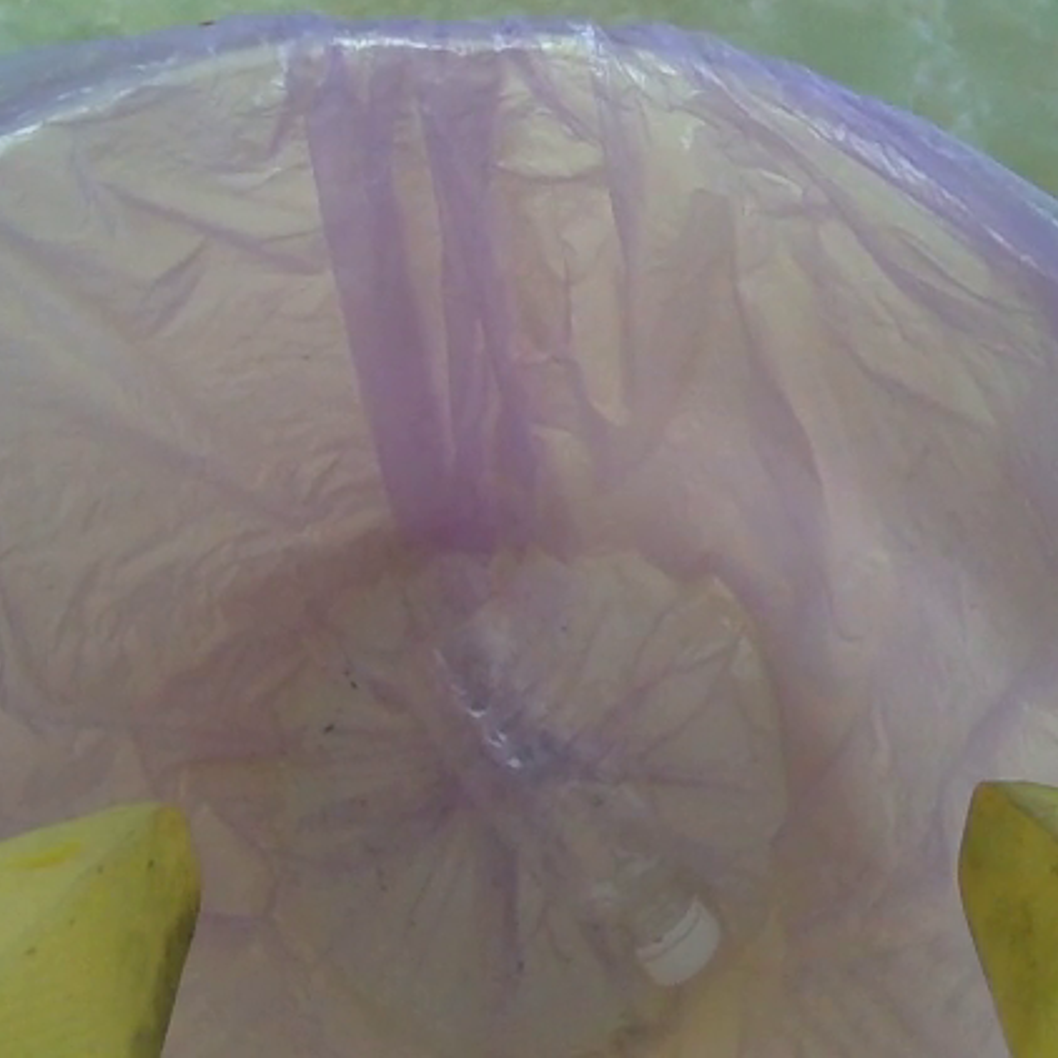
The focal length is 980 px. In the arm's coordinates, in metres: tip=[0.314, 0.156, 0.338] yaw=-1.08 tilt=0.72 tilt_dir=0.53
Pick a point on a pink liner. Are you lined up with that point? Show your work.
Pink liner: pixel (505, 357)
Spot straight below the gripper: (602, 768)
Gap right in the picture ≈ -0.018 m
Gap up in the picture ≈ 0.099 m
Picture right, in the arm's axes = (cos(yaw), sin(yaw)) = (cos(-1.08), sin(-1.08)) = (0.471, -0.882)
Picture up, in the arm's axes = (-sin(yaw), cos(yaw)) = (0.882, 0.471)
Move = gap right × picture right + gap up × picture up = -0.018 × (0.471, -0.882) + 0.099 × (0.882, 0.471) = (0.079, 0.063) m
Target = tip + move = (0.314, 0.156) + (0.079, 0.063) = (0.393, 0.219) m
Distance to move = √(0.079² + 0.063²) = 0.101 m
Lined up (within 0.02 m)? 0.101 ≥ 0.02, so no
